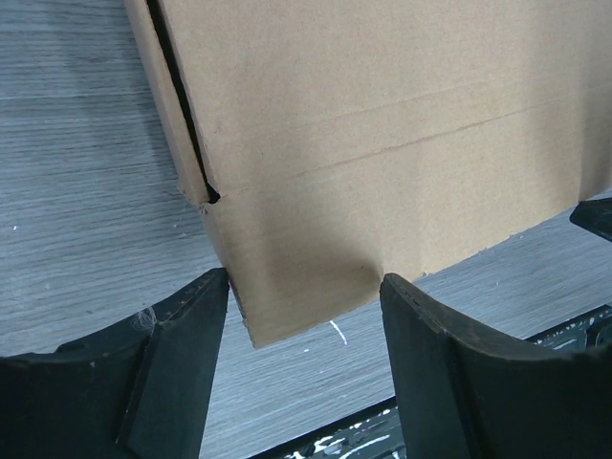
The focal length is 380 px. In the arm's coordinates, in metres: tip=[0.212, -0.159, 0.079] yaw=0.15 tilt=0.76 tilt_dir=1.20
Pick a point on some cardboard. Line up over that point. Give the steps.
Cardboard: pixel (375, 138)
Spot straight below the gripper: (300, 273)
Error right in the image ≈ 0.028 m
Error up in the image ≈ 0.052 m
Image right, in the arm's axes = (cos(yaw), sin(yaw)) = (cos(0.15), sin(0.15)) = (0.989, 0.149)
Image up, in the arm's axes = (-sin(yaw), cos(yaw)) = (-0.149, 0.989)
Move = error right × image right + error up × image up = 0.028 × (0.989, 0.149) + 0.052 × (-0.149, 0.989) = (0.020, 0.056) m
Target = tip + move = (0.212, -0.159) + (0.020, 0.056) = (0.232, -0.103) m
Distance to move = √(0.020² + 0.056²) = 0.059 m
Lined up before moving (within 0.02 m)? 0.059 ≥ 0.02, so no
